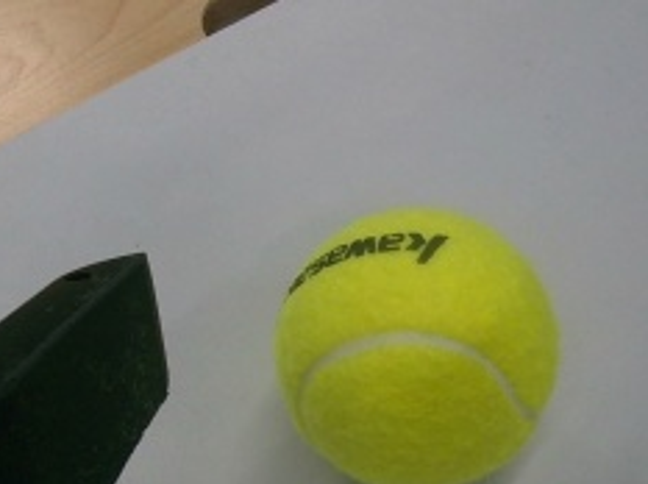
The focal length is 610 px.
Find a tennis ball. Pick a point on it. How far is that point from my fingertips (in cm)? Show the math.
Where the fingertips would meet: at (423, 307), depth ≈ 10.8 cm
Tennis ball: at (415, 335), depth ≈ 11.5 cm
Ahead = object depth − fingertip depth = 11.5 − 10.8 = 0.7 cm
Right of the fingertips ≈ -0.1 cm
Down from the fingertips ≈ 0.5 cm
Distance = √(ahead² + right² + down²) = √(0.7² + (-0.1)² + 0.5²) = 0.9 cm
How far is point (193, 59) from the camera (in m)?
0.22
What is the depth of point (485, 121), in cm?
22.8
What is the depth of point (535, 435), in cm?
17.4
